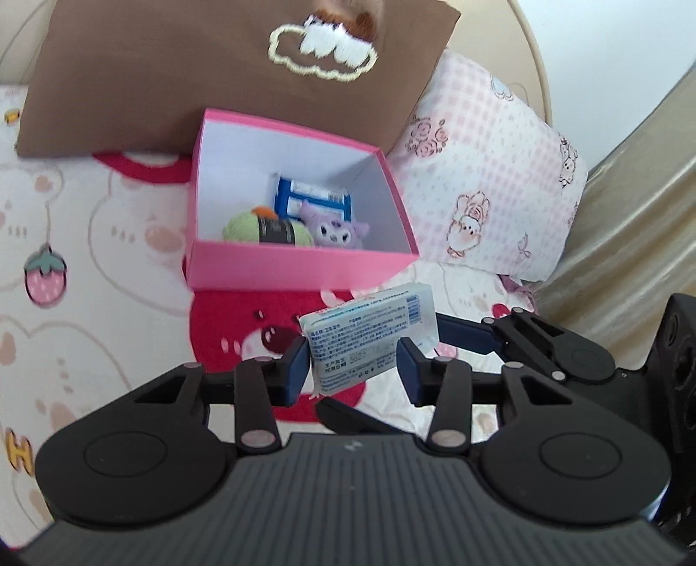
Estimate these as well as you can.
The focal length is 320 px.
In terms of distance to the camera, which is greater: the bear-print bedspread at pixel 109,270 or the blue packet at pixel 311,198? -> blue packet
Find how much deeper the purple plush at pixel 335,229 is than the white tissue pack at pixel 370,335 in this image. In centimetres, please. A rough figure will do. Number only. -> 30
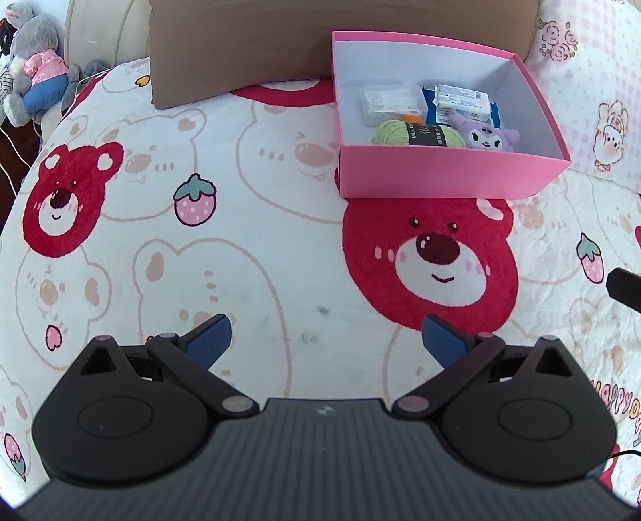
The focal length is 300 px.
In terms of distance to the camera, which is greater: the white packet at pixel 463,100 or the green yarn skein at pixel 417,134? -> white packet
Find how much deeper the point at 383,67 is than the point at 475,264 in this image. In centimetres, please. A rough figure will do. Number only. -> 5
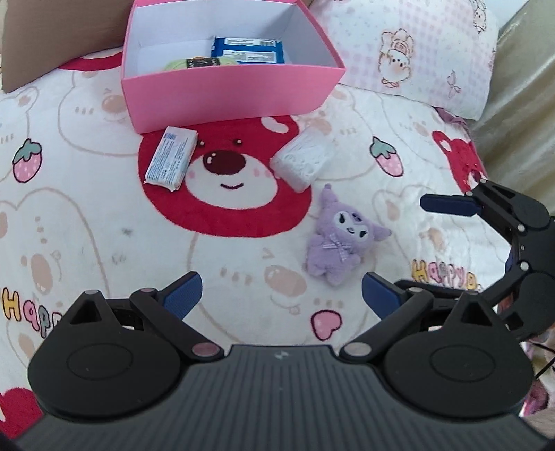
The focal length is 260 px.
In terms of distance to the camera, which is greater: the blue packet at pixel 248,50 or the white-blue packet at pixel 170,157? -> blue packet
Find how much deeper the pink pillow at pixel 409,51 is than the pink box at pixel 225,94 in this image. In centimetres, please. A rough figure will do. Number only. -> 13
